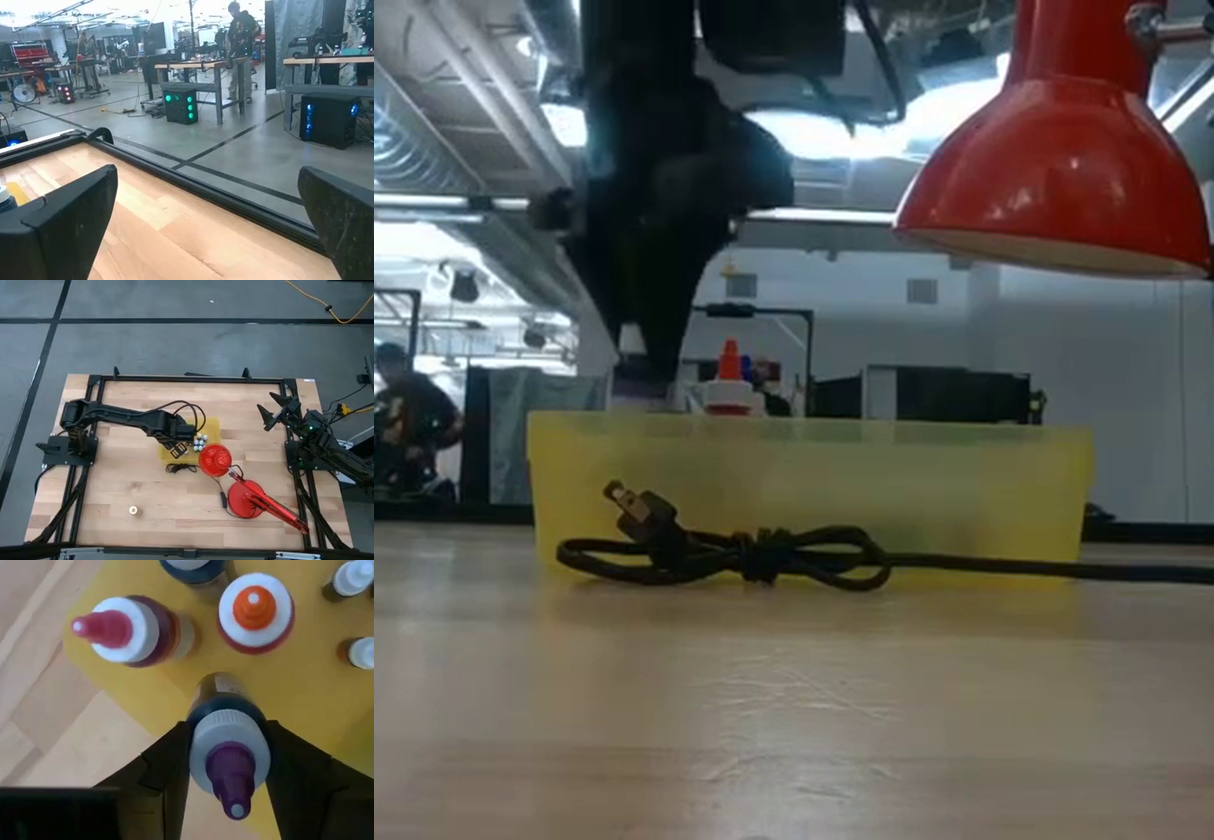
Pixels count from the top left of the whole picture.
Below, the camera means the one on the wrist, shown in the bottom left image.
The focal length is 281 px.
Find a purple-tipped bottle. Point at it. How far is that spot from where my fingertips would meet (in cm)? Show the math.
Where the fingertips would meet: pixel (226, 736), depth ≈ 11.0 cm
Purple-tipped bottle: pixel (228, 762), depth ≈ 8.1 cm
Forward = object depth - fingertip depth = 8.1 - 11.0 = -2.9 cm
Right of the fingertips ≈ -0.2 cm
Down from the fingertips ≈ 0.3 cm
Straight-line distance = √(forward² + right² + down²) = √((-2.9)² + (-0.2)² + 0.3²) = 2.9 cm
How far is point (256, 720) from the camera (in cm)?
10.0
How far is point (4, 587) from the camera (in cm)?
23.2
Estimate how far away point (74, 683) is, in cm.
23.2
